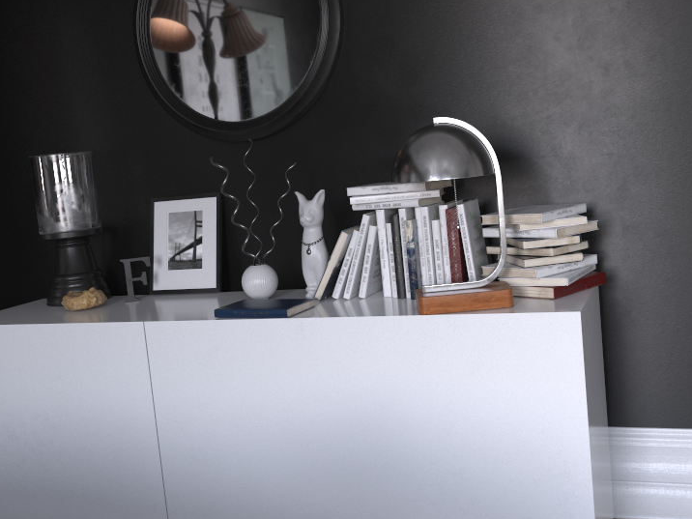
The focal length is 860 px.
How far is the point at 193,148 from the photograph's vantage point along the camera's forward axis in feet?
11.6

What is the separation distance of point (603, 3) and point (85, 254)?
2.25 meters

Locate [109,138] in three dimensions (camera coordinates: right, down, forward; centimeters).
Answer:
(-102, -52, 369)

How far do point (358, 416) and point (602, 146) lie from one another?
1.25m

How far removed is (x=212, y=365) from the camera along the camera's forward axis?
290 centimetres

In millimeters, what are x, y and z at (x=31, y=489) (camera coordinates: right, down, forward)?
(-1194, 873, 3271)

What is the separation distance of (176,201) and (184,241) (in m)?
0.17

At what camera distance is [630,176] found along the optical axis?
2.95 m

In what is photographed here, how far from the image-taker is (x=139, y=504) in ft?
10.2

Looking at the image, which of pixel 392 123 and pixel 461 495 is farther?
pixel 392 123

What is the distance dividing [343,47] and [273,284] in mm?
941

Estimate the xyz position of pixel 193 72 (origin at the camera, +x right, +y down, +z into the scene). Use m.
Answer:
(-0.62, -0.76, 3.46)

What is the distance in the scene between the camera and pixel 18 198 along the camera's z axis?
12.9 ft

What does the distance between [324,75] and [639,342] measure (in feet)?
4.96

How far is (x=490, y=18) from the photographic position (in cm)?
304

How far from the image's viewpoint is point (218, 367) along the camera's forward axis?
9.48 ft

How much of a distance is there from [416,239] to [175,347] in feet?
2.96

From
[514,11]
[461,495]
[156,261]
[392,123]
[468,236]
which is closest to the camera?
[461,495]

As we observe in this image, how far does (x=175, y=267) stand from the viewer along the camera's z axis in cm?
356

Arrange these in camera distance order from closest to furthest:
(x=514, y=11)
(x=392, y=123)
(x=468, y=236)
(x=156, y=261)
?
1. (x=468, y=236)
2. (x=514, y=11)
3. (x=392, y=123)
4. (x=156, y=261)

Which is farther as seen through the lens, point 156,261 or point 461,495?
point 156,261

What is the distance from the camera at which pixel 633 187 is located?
295 cm
